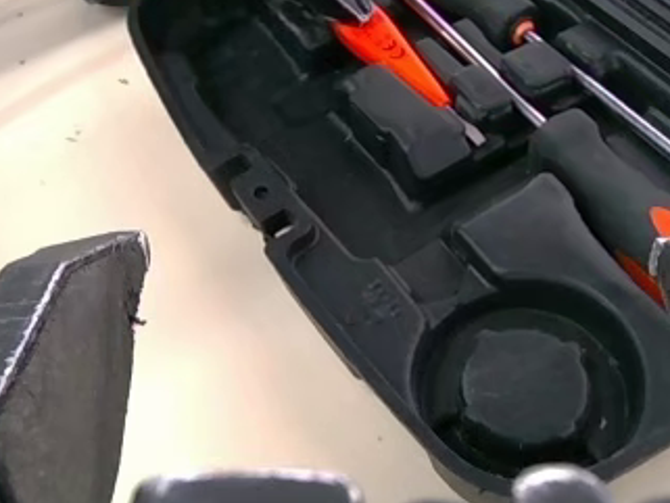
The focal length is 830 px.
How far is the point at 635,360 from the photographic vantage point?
0.676 ft

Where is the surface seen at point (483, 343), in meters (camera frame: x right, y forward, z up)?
(0.040, 0.220, -0.024)

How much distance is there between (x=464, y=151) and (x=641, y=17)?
0.08 metres

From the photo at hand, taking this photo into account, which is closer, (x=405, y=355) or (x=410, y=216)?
(x=405, y=355)

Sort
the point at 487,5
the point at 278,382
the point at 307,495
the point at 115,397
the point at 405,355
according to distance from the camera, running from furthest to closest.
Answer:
the point at 487,5
the point at 278,382
the point at 405,355
the point at 115,397
the point at 307,495

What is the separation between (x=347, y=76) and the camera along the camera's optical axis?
0.983ft

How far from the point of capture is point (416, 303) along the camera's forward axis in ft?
0.74

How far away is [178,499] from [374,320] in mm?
171

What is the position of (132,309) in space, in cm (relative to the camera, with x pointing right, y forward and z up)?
(-2.4, 9.9, -0.7)

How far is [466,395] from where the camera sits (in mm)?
211

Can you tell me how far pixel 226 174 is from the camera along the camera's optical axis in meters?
0.26

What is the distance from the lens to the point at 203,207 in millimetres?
283

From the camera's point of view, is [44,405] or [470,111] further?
[470,111]

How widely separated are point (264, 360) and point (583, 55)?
142 mm

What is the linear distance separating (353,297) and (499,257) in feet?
0.14

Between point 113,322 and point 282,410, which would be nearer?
point 113,322

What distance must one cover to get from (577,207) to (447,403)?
72 mm

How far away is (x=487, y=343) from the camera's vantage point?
21.9cm

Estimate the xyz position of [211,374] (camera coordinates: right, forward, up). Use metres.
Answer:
(-0.036, 0.247, -0.036)

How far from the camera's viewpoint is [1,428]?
2.43 inches

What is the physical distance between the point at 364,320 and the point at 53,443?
0.16 metres

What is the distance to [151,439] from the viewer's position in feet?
0.78

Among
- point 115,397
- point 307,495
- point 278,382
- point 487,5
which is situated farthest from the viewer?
point 487,5
